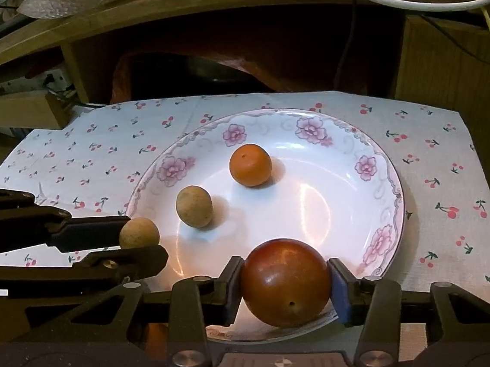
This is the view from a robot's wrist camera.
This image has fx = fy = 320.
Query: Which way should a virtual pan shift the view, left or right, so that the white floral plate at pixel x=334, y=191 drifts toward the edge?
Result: left
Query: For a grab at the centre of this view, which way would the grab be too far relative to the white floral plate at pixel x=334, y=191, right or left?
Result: left
